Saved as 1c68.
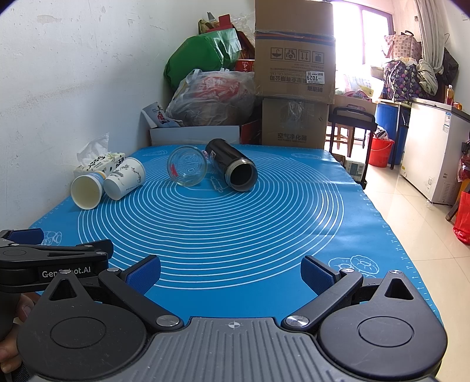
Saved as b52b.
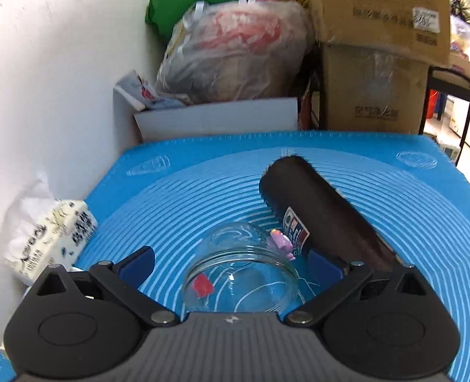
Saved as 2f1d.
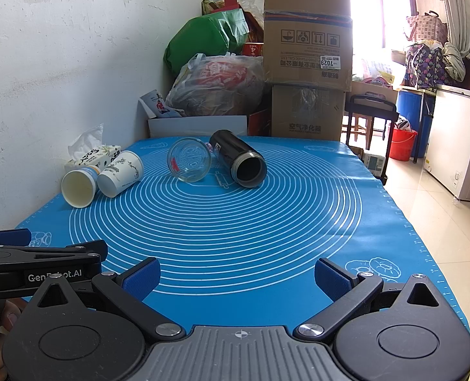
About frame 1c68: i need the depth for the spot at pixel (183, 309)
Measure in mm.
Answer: 193 millimetres
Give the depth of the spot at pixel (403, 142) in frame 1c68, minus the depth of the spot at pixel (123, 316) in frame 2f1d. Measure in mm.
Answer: 1796 millimetres
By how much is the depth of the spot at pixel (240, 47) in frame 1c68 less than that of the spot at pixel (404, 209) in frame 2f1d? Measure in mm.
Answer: 238 millimetres
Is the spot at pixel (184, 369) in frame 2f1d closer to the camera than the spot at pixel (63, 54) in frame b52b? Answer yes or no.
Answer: yes
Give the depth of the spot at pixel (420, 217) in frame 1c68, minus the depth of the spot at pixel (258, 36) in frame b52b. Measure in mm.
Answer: 714 millimetres
